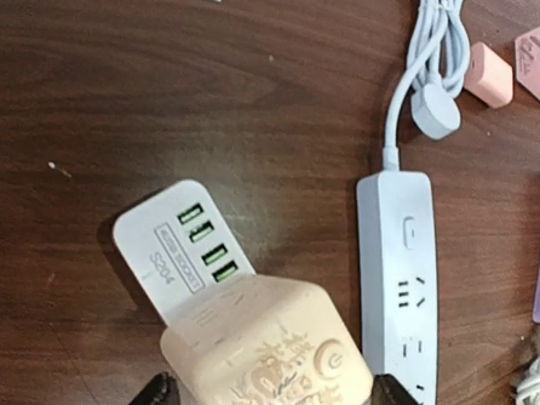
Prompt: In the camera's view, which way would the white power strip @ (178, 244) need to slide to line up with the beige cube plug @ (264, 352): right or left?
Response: right

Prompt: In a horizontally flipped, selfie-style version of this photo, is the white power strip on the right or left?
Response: right

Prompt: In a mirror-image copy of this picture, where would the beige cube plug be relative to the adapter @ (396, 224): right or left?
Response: right

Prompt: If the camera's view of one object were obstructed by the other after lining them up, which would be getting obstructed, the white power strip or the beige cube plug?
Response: the white power strip

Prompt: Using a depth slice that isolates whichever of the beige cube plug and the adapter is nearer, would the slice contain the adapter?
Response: no

